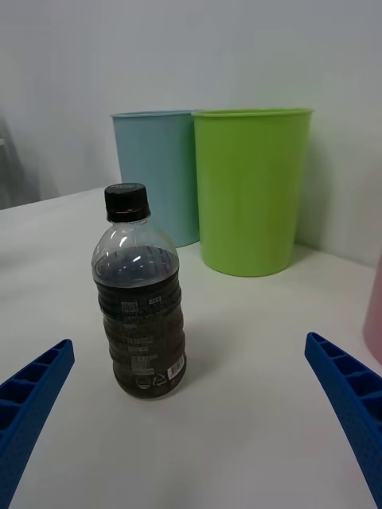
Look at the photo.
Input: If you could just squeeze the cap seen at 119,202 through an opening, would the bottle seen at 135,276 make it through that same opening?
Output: No.
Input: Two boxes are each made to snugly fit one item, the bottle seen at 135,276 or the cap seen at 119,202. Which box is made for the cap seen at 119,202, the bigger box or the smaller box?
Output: The smaller box.
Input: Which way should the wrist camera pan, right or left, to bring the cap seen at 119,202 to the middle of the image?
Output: Left.
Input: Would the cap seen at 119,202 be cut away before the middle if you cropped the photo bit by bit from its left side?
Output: Yes.
